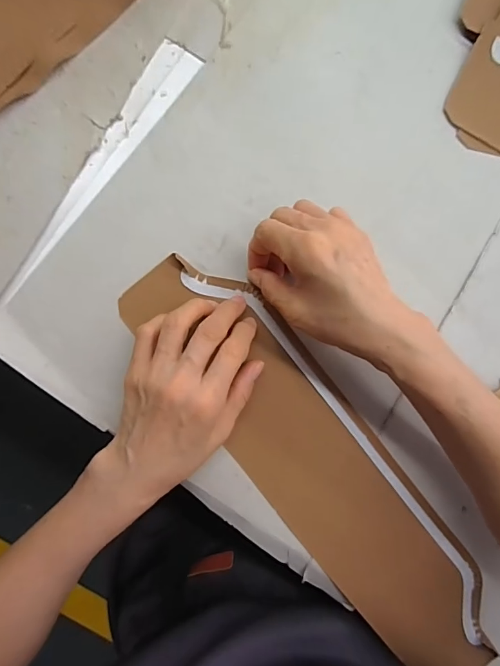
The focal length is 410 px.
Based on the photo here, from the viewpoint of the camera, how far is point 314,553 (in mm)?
314

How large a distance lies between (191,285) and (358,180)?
152mm

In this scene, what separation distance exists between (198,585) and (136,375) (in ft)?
0.857

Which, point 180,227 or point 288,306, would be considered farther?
point 180,227

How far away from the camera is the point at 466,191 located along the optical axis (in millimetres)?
338

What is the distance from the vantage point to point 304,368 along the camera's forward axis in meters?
0.323

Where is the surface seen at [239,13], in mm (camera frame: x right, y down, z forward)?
(-7, -241, 344)

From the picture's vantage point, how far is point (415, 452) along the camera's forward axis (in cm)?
32.6

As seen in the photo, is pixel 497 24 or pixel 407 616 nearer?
pixel 407 616

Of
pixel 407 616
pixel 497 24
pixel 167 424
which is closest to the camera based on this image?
pixel 167 424

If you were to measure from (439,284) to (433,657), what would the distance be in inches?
11.85

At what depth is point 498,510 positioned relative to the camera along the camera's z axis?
264 mm

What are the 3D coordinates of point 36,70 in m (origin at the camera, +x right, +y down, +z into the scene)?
(-0.158, -0.192, 0.334)

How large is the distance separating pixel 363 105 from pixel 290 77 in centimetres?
5.9

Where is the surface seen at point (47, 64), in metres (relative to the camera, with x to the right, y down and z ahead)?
(-0.150, -0.197, 0.336)

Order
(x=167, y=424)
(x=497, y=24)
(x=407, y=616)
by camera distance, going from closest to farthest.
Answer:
(x=167, y=424) < (x=407, y=616) < (x=497, y=24)

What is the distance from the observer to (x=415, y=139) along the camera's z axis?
33.6 cm

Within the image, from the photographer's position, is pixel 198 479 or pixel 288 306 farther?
pixel 198 479

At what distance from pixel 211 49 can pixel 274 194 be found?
0.392 ft

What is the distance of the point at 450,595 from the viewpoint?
1.025ft

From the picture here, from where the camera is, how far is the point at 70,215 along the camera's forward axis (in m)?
0.324

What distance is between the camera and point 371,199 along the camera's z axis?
0.332 m

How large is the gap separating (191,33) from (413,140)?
0.620 feet
